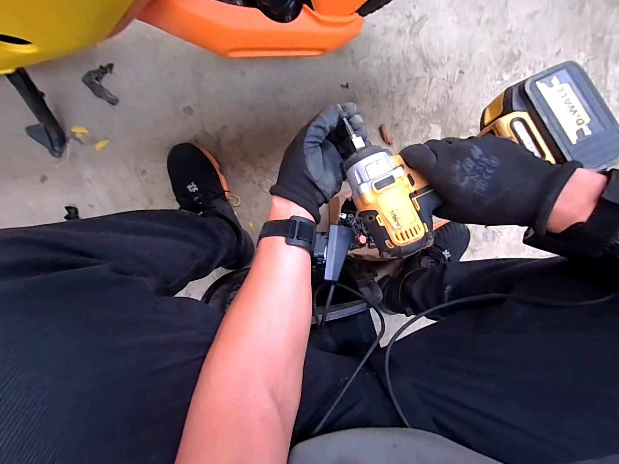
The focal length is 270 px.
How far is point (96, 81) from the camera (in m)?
0.550
